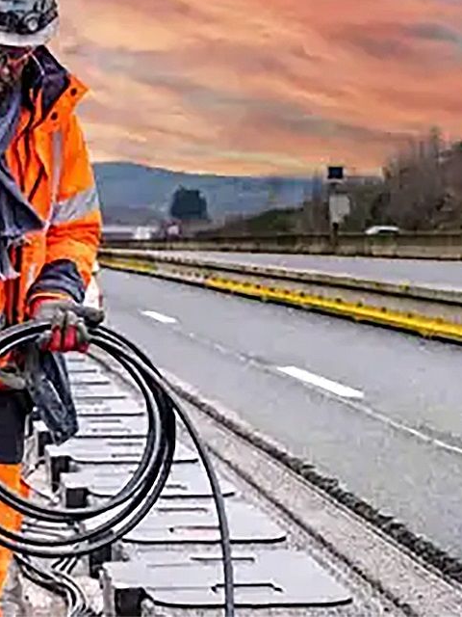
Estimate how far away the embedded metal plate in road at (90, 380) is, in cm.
1296.1
